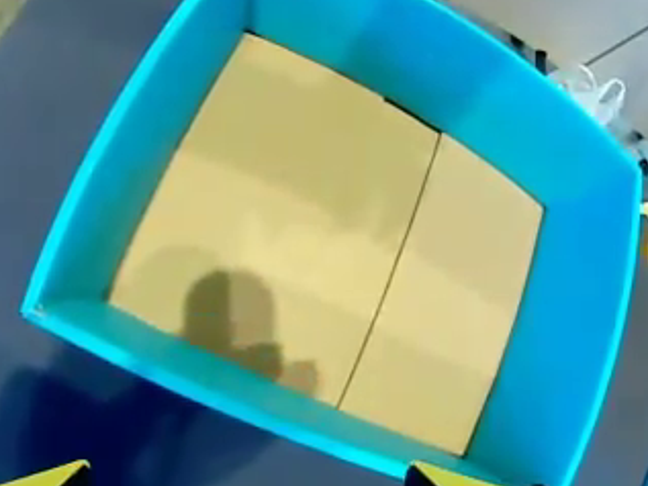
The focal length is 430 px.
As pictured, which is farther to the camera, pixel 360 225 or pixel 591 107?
pixel 591 107

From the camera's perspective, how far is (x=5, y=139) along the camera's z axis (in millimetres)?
307

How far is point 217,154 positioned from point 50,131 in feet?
0.51

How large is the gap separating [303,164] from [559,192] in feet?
0.86

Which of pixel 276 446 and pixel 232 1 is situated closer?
pixel 232 1

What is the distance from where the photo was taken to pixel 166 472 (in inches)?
11.90

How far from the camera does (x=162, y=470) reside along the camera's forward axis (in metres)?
0.30

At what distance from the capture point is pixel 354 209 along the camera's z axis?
374 millimetres

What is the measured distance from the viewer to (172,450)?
12.08 inches

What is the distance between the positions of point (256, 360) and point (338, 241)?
0.12m

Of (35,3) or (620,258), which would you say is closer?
(620,258)

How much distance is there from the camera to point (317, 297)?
35.4cm

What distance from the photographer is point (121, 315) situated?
0.930ft

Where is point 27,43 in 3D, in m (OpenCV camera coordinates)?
(-0.279, -0.215, 0.324)

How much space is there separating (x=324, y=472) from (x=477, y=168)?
32.3cm

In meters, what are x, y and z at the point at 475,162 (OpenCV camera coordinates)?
(0.154, -0.084, 0.416)

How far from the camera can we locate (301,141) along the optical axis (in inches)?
14.58
